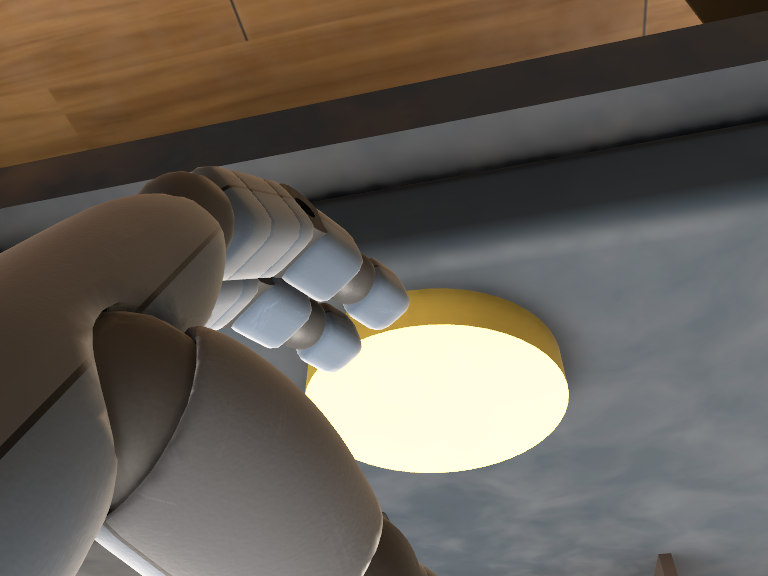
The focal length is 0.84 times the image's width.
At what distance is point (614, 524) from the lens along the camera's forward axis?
15.52 inches

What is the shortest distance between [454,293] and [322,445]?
170 mm

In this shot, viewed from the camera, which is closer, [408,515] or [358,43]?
[408,515]

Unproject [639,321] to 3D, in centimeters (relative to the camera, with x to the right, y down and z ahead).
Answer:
(10.2, 1.3, 25.8)

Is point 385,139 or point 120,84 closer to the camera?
point 385,139

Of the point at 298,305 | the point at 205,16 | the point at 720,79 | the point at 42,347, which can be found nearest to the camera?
the point at 42,347

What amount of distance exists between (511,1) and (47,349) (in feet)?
3.161

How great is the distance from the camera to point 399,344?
24.1 centimetres

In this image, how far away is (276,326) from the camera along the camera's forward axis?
0.547 feet

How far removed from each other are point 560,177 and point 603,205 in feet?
0.074

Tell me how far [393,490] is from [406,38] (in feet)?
2.479

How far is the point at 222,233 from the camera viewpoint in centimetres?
10.9

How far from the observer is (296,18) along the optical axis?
928mm

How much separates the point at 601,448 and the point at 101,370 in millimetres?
307

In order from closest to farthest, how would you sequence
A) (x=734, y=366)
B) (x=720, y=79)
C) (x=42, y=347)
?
(x=42, y=347)
(x=720, y=79)
(x=734, y=366)

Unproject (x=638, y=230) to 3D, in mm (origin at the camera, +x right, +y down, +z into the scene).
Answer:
(89, -20, 226)

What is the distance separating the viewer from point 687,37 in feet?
0.831

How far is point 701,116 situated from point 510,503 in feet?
0.768

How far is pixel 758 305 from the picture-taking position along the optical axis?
25.1 centimetres

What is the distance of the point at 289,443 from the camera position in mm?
74

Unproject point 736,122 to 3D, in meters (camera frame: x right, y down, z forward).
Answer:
(0.136, -0.064, 0.250)

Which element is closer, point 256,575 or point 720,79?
point 256,575

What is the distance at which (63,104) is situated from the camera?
103.0cm
